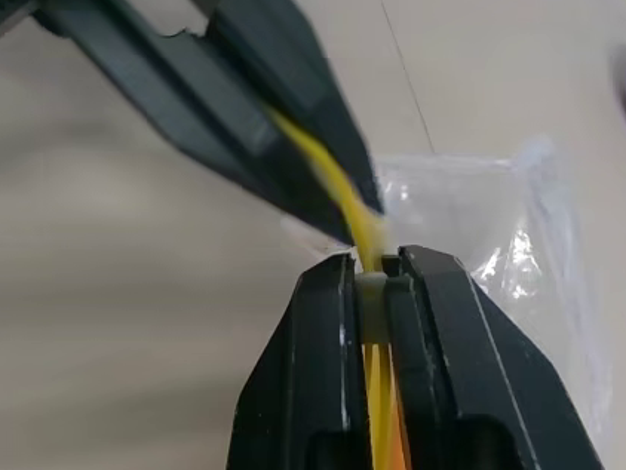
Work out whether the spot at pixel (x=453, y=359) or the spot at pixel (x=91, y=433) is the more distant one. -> The spot at pixel (x=91, y=433).
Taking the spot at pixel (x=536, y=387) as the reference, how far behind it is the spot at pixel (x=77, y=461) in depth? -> 7.8 cm.
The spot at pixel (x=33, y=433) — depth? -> 13.9 cm.
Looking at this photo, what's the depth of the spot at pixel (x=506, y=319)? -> 7.1 cm.
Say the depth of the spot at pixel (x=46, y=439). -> 14.0 cm.
